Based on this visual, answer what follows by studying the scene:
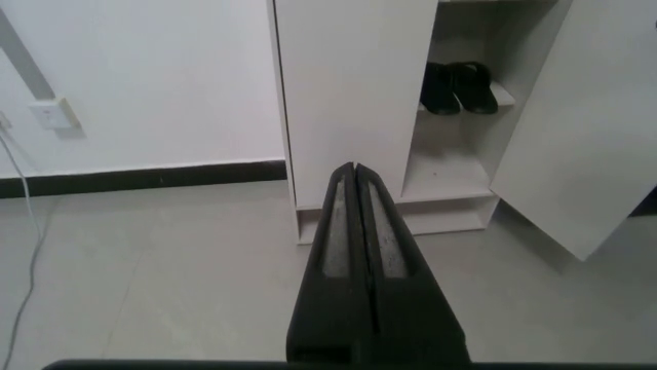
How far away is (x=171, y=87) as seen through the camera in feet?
2.36

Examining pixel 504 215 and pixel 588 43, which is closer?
pixel 588 43

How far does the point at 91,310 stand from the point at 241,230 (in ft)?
1.07

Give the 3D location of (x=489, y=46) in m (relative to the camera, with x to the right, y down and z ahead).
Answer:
(0.335, -0.293, 0.692)

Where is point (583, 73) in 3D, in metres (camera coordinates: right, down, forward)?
(0.367, -0.165, 0.478)

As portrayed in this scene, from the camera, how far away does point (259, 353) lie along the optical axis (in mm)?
599

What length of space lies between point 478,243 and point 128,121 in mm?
845

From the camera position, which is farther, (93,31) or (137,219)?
(137,219)

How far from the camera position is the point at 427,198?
27.43 inches

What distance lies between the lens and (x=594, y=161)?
499 millimetres

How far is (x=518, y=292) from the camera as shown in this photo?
26.98 inches

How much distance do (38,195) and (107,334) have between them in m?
0.49

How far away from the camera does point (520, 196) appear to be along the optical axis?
0.64 m

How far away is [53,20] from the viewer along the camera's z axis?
2.017ft

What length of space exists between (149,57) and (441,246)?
738mm

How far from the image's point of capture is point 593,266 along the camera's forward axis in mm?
725

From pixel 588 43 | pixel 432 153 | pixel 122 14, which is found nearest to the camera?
pixel 588 43

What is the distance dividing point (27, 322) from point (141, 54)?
566mm

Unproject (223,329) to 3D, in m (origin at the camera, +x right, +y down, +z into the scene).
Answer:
(-0.195, 0.263, 0.629)

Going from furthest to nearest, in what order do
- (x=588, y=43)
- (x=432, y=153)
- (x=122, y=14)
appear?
(x=432, y=153) → (x=122, y=14) → (x=588, y=43)

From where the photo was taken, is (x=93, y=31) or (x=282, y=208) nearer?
(x=93, y=31)

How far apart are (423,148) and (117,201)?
2.568 ft

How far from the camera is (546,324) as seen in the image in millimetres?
639
